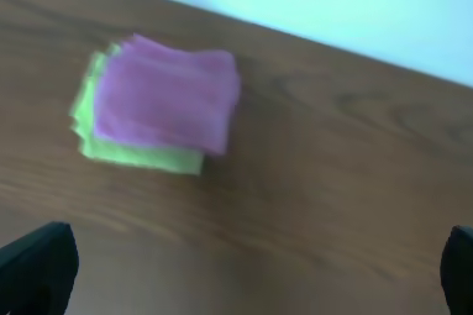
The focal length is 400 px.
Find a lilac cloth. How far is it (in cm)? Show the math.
Position in the image: (168, 93)
Opposite edges: (99, 84), (234, 108)
Size in pixels = √((234 - 99)² + (108 - 84)²) = 137 px
Real size ≈ 15.5 cm
Distance from the camera = focal length · real size / size in pixels = 400 · 15.5 / 137 = 45.3 cm
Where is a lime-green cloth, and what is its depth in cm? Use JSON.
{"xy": [179, 161], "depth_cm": 47.7}
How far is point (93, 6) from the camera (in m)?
0.586
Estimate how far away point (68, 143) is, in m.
0.484
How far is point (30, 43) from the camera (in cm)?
53.1
